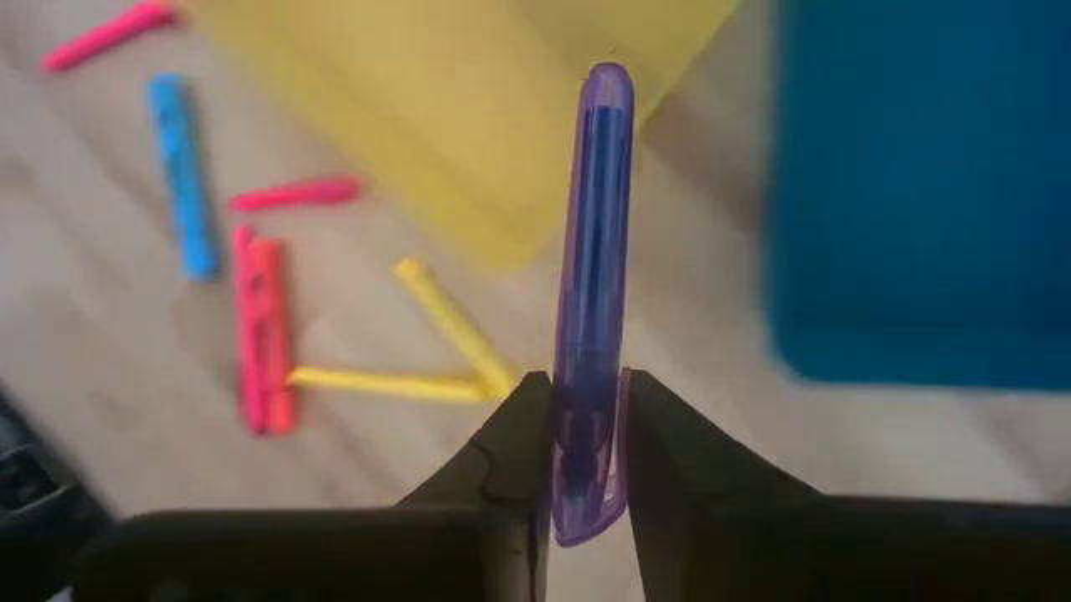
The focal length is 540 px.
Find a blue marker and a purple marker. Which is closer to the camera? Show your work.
Blue marker: pixel (169, 92), depth ≈ 31.6 cm
Purple marker: pixel (589, 387), depth ≈ 9.7 cm
Depths: 9.7 < 31.6
Closer to the camera: purple marker
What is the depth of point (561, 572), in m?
0.33
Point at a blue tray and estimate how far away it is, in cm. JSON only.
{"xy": [921, 239], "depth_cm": 26.3}
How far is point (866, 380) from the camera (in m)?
0.21
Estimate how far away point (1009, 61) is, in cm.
24.4
